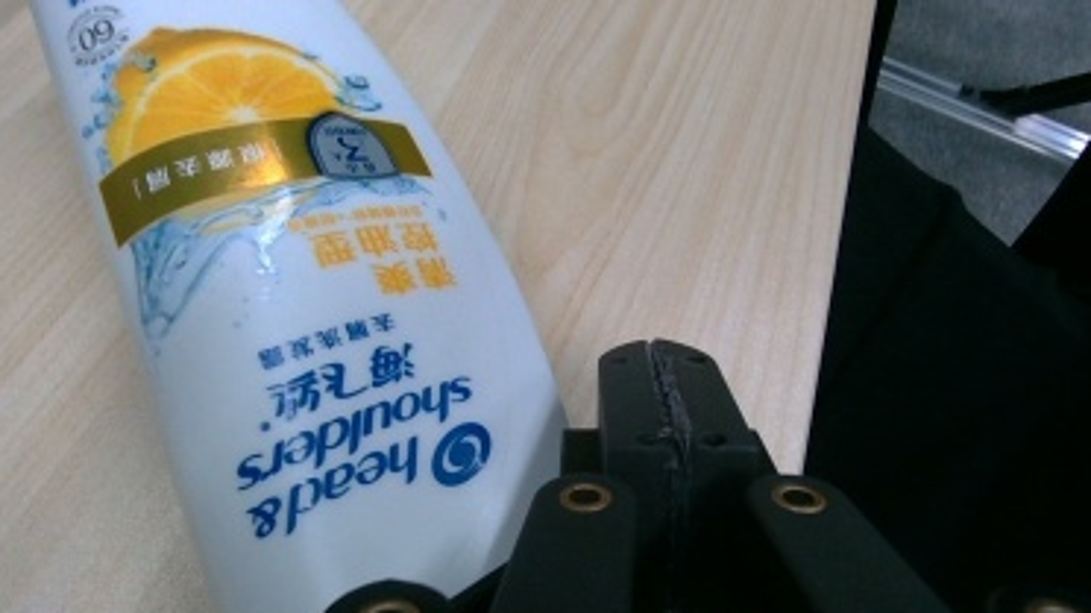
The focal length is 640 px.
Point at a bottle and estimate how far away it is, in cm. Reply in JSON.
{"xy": [359, 406], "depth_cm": 8.9}
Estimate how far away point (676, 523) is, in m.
0.079
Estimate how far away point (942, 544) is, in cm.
22.7
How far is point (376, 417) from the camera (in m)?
0.089
